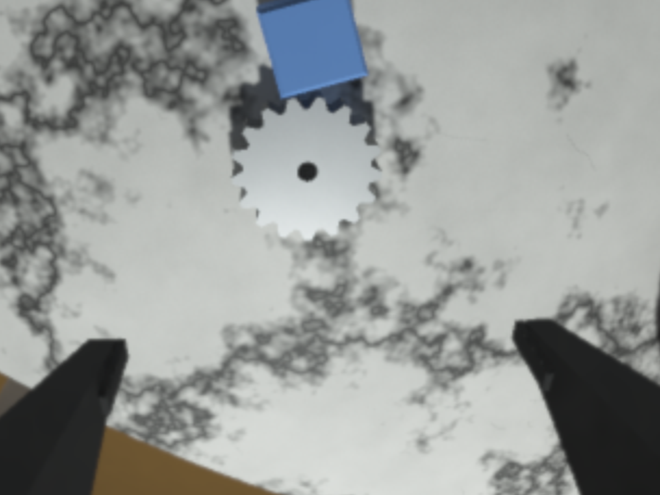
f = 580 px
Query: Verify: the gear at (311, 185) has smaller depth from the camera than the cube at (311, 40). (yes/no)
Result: No
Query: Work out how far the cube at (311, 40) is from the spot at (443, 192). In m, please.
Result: Around 0.086 metres
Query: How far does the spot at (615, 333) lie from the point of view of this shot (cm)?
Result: Around 26.9 centimetres
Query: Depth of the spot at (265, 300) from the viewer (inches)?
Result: Around 9.3 inches
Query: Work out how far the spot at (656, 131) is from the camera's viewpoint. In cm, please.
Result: Around 22.2 centimetres
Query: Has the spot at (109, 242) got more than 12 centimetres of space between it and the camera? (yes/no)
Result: Yes
